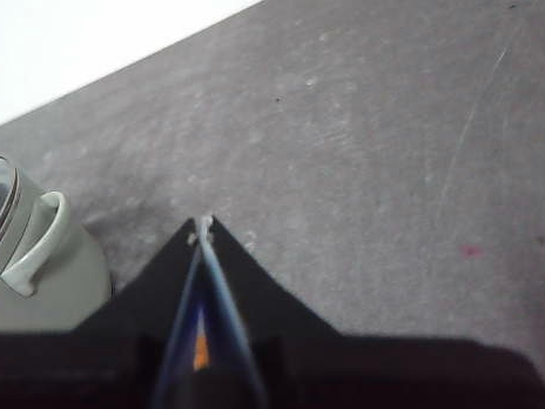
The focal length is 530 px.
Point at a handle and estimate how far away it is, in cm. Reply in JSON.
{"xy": [21, 268], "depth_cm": 33.2}
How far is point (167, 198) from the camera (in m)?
0.53
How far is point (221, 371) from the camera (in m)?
0.09
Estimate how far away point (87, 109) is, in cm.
82.6
